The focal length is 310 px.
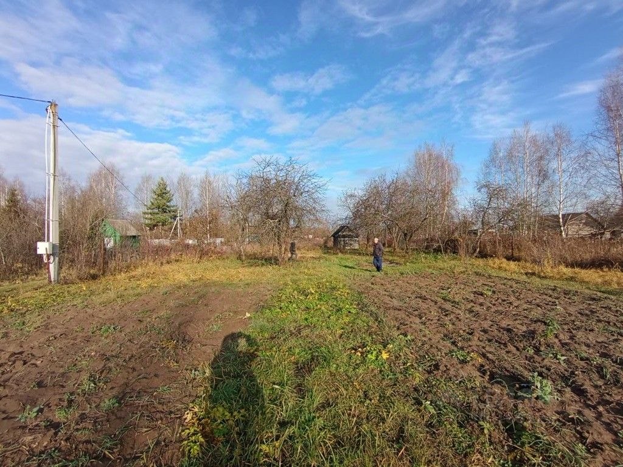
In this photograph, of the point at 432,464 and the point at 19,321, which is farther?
the point at 19,321

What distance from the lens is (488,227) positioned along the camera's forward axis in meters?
19.5

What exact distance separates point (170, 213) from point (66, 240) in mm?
33847

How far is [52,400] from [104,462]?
145 cm

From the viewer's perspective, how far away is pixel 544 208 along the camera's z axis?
2683cm

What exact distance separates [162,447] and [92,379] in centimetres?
187

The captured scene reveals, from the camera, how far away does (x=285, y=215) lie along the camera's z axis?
50.5 feet

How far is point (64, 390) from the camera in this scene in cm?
377

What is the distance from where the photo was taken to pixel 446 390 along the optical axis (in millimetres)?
3654

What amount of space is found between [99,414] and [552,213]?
33340 millimetres

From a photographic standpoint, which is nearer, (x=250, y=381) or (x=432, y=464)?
(x=432, y=464)

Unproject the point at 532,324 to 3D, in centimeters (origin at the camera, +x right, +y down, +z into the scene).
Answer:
(445, 184, 625)

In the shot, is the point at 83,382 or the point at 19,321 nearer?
the point at 83,382

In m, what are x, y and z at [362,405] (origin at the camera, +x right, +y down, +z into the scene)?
(0.56, 1.88, 3.39)

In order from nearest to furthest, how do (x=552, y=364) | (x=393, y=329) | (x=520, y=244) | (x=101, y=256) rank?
(x=552, y=364) < (x=393, y=329) < (x=101, y=256) < (x=520, y=244)

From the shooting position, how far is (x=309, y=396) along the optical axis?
351cm

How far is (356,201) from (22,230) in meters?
21.4

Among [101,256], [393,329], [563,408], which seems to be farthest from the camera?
[101,256]

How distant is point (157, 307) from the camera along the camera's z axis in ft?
24.8

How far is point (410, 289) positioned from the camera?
1005 centimetres

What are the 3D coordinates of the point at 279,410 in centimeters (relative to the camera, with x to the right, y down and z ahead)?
(-34, 188, 329)

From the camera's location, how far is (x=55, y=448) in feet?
9.29

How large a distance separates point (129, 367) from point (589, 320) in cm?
878
